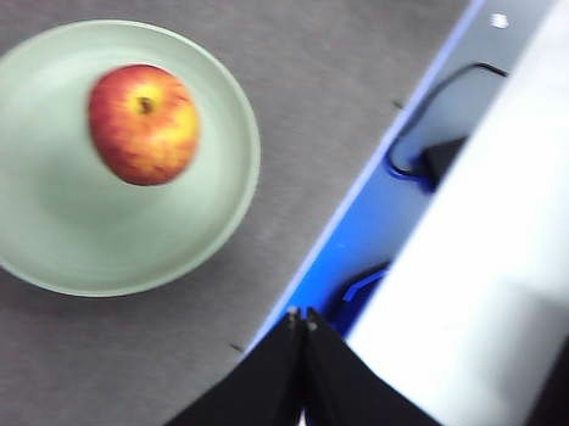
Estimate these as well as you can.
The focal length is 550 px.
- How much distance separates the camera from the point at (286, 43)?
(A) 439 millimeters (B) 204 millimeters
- A
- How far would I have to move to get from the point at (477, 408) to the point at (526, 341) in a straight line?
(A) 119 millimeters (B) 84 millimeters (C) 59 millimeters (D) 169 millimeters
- C
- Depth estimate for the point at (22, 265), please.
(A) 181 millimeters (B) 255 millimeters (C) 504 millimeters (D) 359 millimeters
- D
